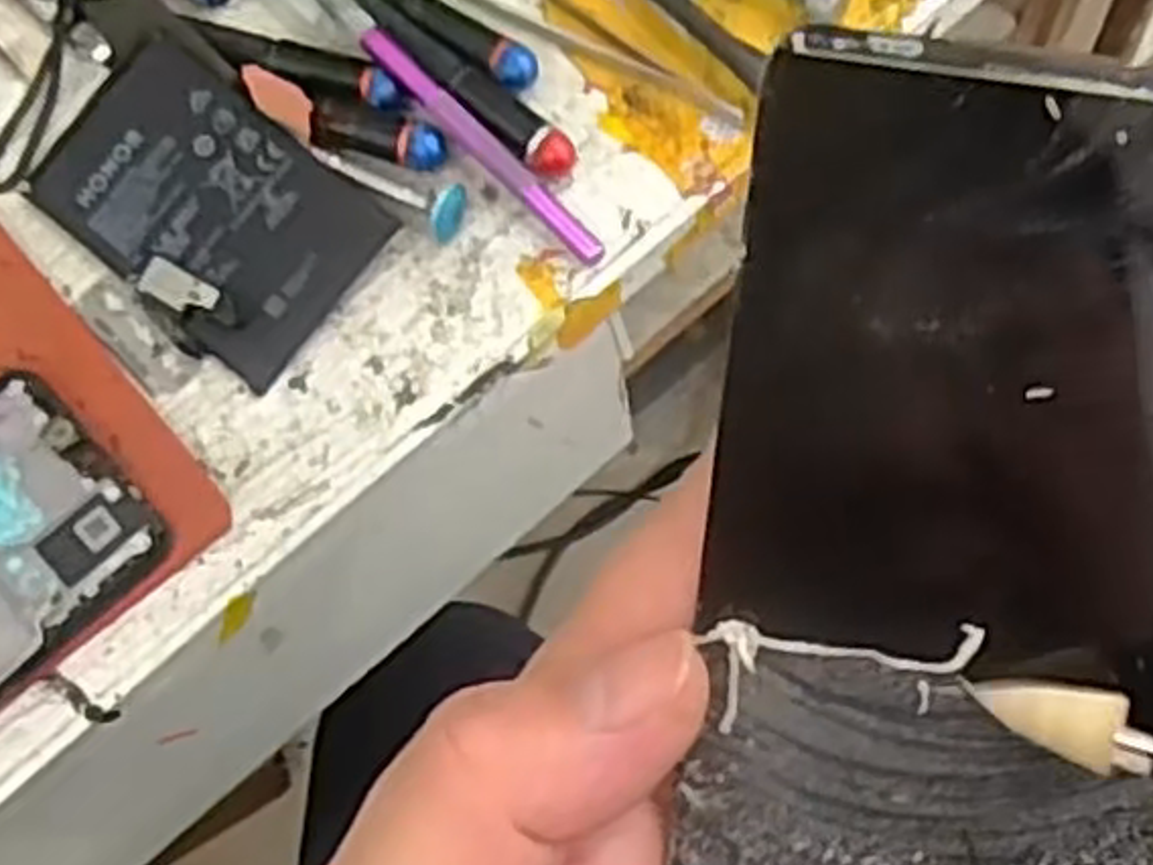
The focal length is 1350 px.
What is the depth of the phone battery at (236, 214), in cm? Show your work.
Endpoints: (78, 112), (331, 313)
Physical size ~ 9.5 cm
Apparent size = sqrt((331 - 78)**2 + (313 - 112)**2) = 323 px
Depth = focal length * physical size / apparent size = 1350 * 9.5 / 323 = 39.7 cm
